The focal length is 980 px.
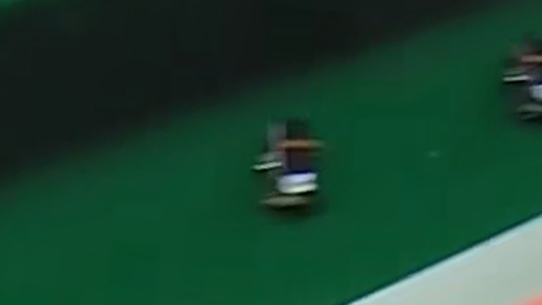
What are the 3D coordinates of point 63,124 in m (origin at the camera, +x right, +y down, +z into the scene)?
(-0.152, -0.021, 0.718)

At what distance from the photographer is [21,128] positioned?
70.0 centimetres

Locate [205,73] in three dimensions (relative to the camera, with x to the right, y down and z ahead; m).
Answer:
(-0.050, -0.060, 0.746)

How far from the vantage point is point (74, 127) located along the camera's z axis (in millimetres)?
724

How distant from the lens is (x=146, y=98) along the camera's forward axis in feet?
2.413

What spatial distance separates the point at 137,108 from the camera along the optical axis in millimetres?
735

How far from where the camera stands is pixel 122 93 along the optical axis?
72.5cm

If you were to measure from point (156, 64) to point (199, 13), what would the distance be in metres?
0.050

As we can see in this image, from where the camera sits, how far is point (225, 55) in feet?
2.455

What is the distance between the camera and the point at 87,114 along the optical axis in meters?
0.725

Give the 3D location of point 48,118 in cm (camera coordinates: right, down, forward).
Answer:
(-16.1, -2.5, 71.1)

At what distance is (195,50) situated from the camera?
0.739 m

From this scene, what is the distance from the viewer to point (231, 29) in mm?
741
